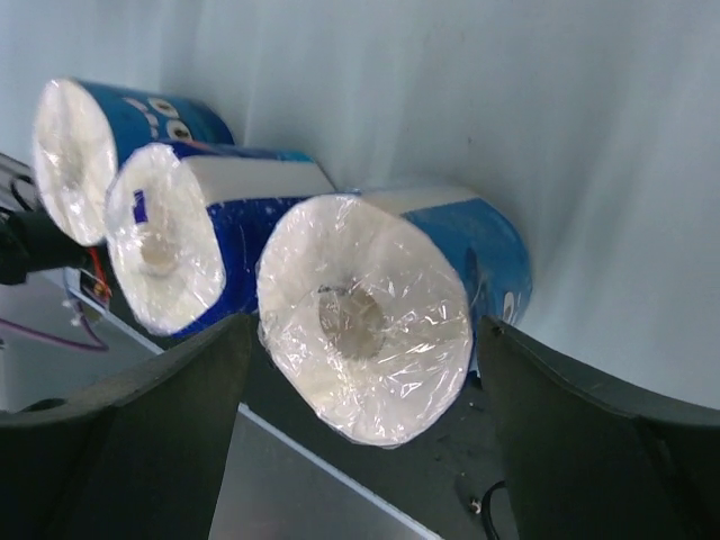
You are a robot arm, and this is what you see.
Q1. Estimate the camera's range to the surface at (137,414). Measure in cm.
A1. Depth: 7.6cm.

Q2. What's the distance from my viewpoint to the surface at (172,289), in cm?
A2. Estimated at 23.8cm.

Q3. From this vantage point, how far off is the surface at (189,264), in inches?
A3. The depth is 9.0in.

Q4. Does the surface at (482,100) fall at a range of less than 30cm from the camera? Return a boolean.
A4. true

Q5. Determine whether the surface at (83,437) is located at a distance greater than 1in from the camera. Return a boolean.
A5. true

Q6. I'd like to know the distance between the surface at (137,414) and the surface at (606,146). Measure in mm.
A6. 226mm or so.

